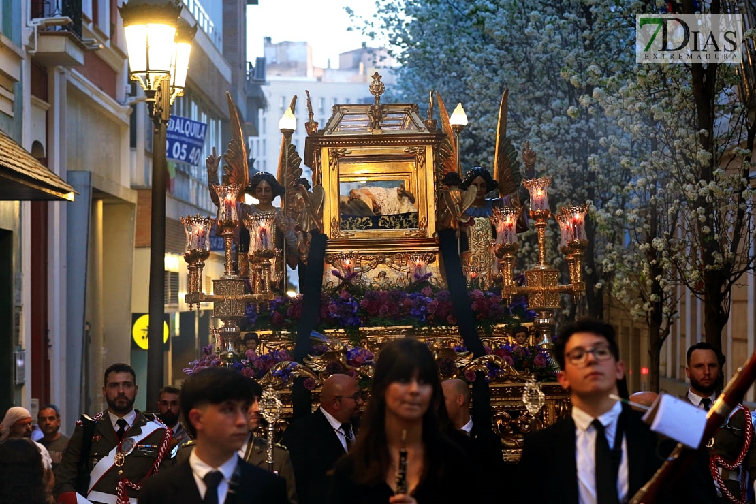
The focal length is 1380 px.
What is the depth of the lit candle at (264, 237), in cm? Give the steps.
Edges: (263, 227), (264, 250)
Physical span: about 19.6 cm
Span in pixels = sqrt((264 - 263)^2 + (250 - 227)^2) = 23 px
Distance = focal length * physical span / span in pixels = 1380 * 19.6 / 23 = 1176.0 cm
